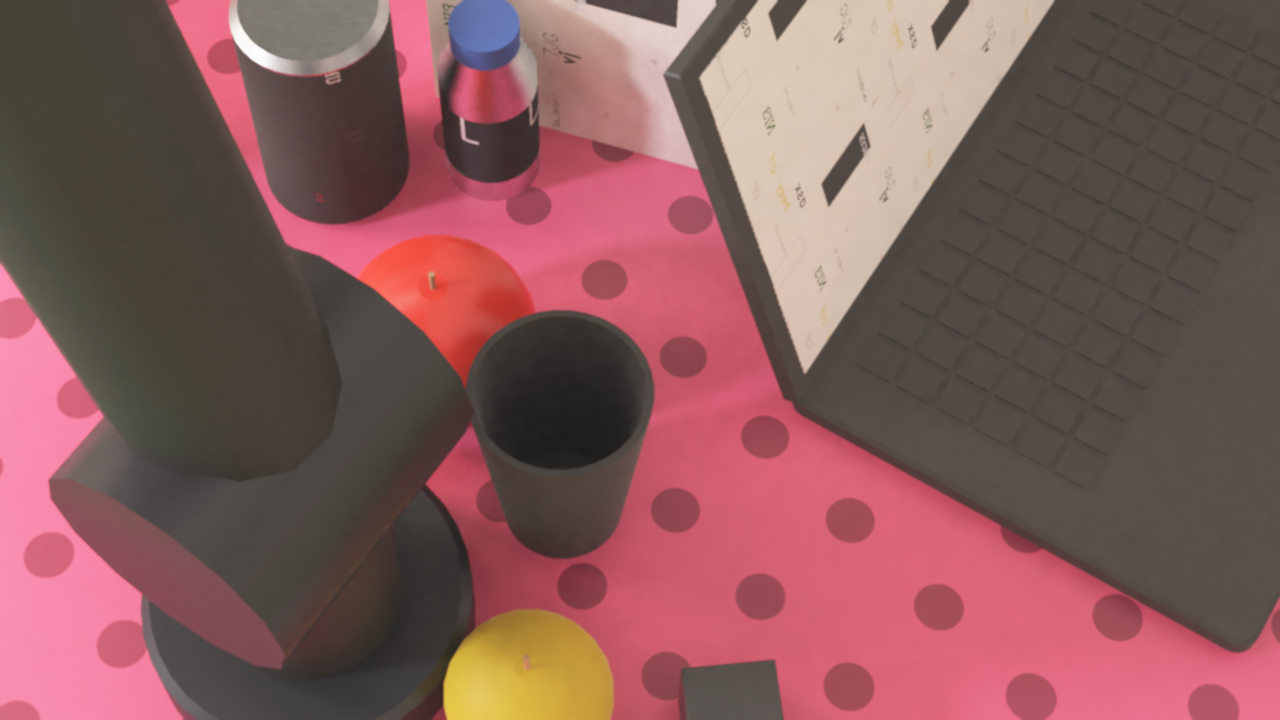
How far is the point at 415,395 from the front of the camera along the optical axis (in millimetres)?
719

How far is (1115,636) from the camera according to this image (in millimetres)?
880

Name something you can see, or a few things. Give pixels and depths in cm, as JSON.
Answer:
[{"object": "can", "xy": [324, 104], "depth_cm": 88.1}, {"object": "bottle", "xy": [489, 102], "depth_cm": 91.0}]

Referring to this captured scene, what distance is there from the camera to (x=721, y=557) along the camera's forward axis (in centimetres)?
89.3

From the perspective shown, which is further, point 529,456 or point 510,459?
point 529,456

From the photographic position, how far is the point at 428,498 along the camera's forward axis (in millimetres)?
865

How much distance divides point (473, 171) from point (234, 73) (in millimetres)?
137

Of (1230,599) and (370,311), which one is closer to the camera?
(370,311)

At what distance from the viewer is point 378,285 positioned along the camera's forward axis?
2.853ft

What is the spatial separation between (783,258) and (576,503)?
0.134 m

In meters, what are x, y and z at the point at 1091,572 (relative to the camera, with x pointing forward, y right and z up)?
(0.888, 0.188, -0.089)

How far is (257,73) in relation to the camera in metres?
0.873

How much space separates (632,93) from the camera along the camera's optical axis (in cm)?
95.0

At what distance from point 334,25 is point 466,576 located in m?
0.231

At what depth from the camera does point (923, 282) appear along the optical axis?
0.944 m

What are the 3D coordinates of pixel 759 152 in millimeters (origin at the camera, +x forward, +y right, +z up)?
(829, 47, 81)

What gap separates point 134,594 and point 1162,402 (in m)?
0.443

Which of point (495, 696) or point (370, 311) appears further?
point (495, 696)
